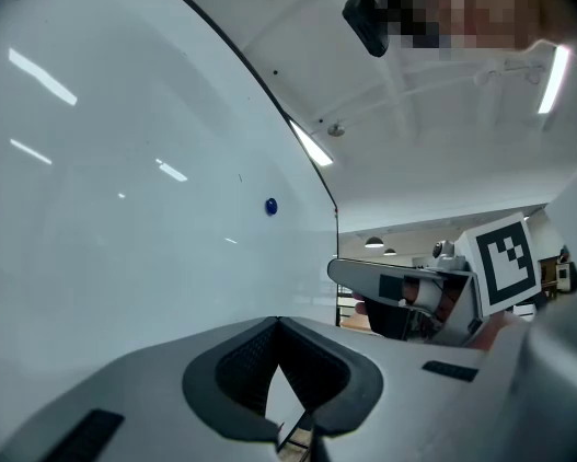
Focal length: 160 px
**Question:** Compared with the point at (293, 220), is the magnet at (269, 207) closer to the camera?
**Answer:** Yes.

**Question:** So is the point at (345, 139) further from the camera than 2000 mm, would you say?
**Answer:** Yes.

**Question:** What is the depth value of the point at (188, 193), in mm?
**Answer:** 155 mm.

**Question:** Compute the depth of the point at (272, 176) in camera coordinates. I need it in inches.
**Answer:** 12.2 in.

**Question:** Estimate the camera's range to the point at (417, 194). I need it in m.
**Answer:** 2.476 m.

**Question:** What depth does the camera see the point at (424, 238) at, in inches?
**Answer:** 212.5 in.

